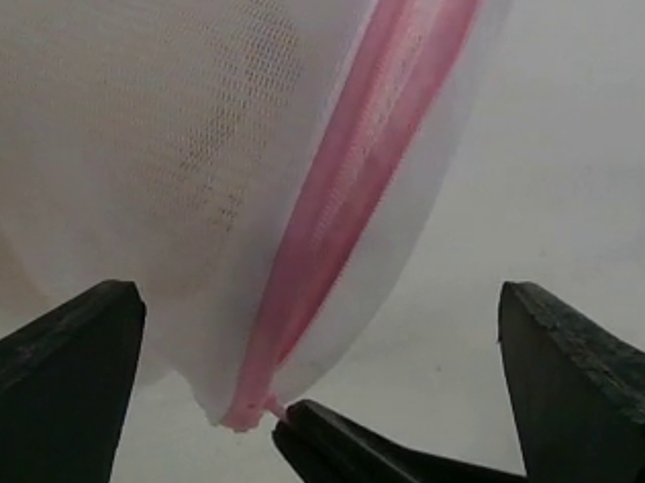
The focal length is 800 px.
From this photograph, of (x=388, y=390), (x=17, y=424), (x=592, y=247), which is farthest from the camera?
(x=592, y=247)

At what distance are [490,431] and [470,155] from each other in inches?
6.86

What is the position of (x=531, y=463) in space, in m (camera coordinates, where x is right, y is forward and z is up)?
(0.034, 0.128, -0.036)

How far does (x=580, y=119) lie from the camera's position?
0.398 meters

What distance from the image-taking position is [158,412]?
0.334m

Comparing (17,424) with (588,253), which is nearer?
(17,424)

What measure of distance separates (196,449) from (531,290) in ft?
0.807

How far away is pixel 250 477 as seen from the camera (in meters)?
0.375

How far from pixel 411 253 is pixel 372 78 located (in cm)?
21.9

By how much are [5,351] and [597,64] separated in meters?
0.347

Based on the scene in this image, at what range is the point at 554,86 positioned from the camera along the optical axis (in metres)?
0.379

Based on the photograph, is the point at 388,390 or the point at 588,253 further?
the point at 588,253

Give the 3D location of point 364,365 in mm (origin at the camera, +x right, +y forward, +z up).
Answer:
(20, 385, -59)

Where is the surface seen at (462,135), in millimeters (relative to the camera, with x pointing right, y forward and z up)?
(64, 359, 48)

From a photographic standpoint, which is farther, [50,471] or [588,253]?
[588,253]

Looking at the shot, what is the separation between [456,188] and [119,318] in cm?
25.2

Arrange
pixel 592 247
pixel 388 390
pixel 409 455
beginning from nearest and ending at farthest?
pixel 409 455 < pixel 388 390 < pixel 592 247

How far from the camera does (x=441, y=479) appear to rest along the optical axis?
0.184 m

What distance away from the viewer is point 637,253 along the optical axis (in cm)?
46.6

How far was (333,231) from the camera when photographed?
0.163 m

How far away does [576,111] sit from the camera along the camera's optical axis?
0.393 meters

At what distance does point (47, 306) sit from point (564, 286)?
0.280m

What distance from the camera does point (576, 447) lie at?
103mm
